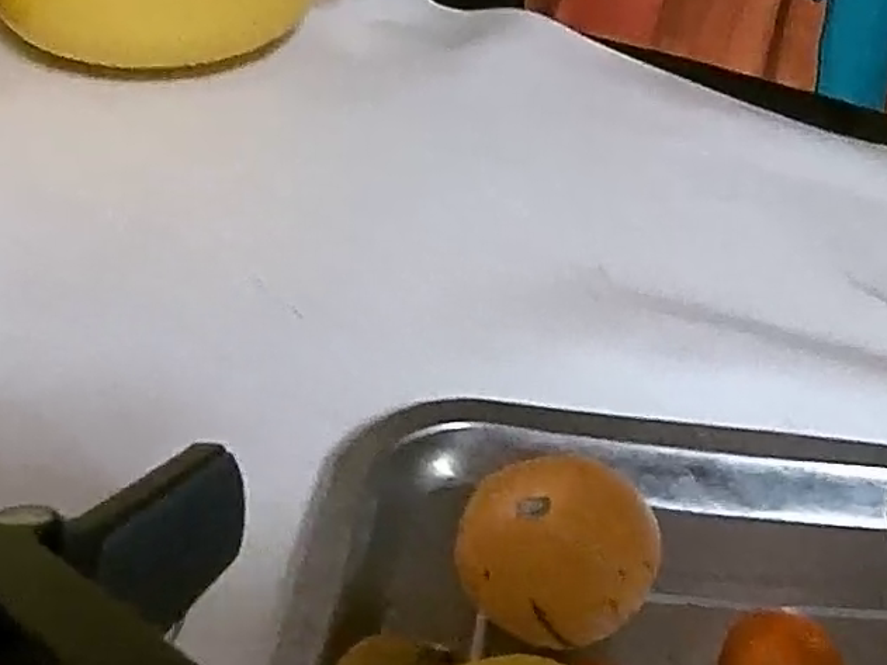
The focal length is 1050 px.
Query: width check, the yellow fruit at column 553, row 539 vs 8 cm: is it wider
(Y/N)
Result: N.
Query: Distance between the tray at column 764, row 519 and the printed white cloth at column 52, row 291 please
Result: Somewhere around 23.0 cm.
